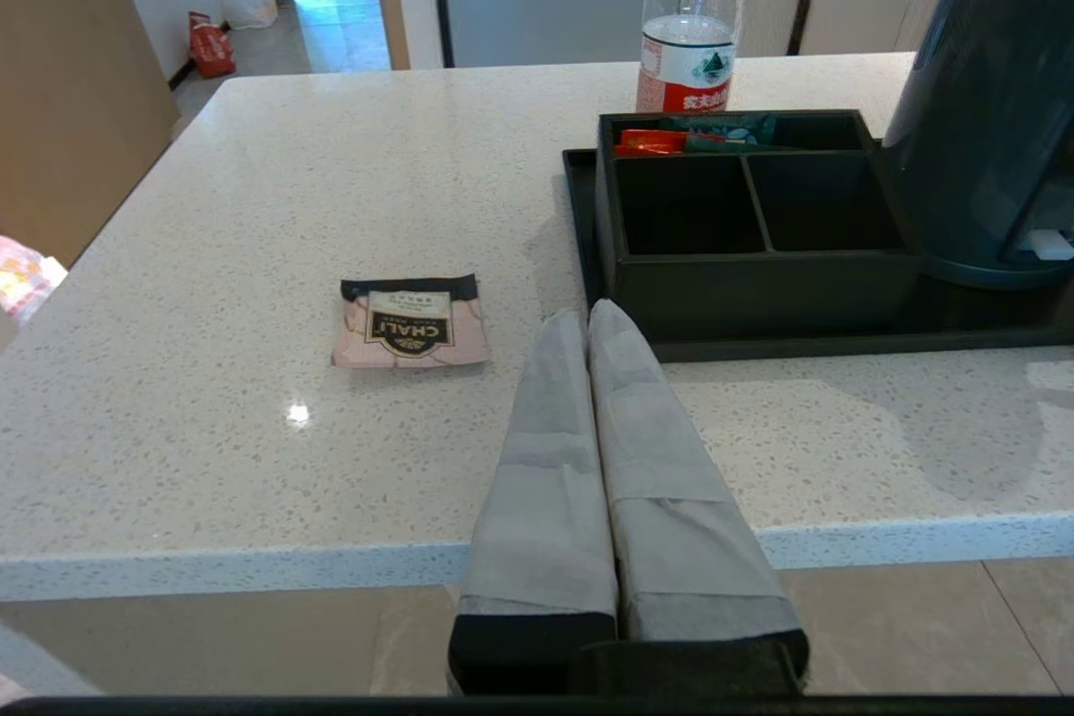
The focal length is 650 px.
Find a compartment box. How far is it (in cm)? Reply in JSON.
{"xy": [760, 245], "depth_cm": 34.9}
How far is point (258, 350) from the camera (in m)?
0.393
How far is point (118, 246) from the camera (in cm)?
48.1
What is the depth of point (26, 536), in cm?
30.5
